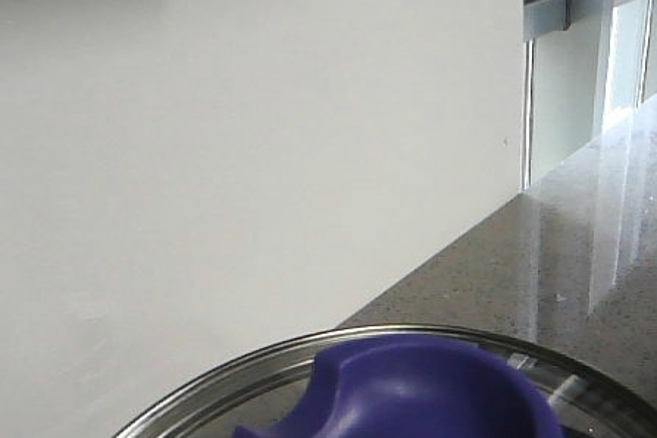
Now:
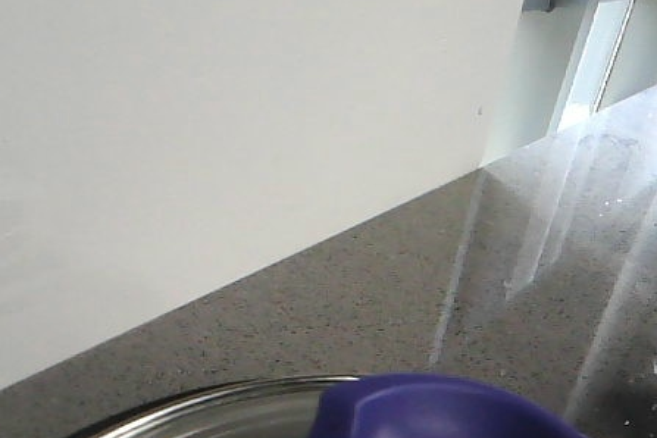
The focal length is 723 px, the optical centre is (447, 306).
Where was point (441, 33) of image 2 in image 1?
[449, 80]
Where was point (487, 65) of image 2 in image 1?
[502, 97]
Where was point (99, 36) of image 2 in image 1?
[140, 162]
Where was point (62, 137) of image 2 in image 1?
[128, 255]
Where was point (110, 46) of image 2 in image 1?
[152, 168]
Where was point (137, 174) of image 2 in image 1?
[198, 272]
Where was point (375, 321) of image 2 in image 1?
hidden
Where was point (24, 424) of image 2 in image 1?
out of view
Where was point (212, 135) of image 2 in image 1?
[256, 223]
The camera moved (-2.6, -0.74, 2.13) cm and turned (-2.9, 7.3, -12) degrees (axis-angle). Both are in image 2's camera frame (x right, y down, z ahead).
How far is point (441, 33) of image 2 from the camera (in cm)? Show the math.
In image 1: (449, 80)
Lens distortion: small
Without the rotation = (449, 80) rotated by (2.9, -7.3, 12) degrees = (408, 34)
Shift in x = 408 − 441 = -33 px
Pixels from centre = 408 − 447 = -39 px
Depth = (focal length × move right − pixels from centre × move ahead) / shift = (723 × (-2.6) − (-39) × 2.13) / (-33) = (-1879.8 − (-83.07)) / (-33) = -1796.73 / (-33) = 54.4 cm
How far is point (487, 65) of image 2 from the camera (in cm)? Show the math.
In image 1: (502, 97)
Lens distortion: small
Without the rotation = (502, 97) rotated by (2.9, -7.3, 12) degrees = (457, 65)
Shift in x = 457 − 487 = -30 px
Pixels from centre = 457 − 447 = 10 px
Depth = (focal length × move right − pixels from centre × move ahead) / shift = (723 × (-2.6) − 10 × 2.13) / (-30) = (-1879.8 − 21.3) / (-30) = -1901.1 / (-30) = 63.4 cm
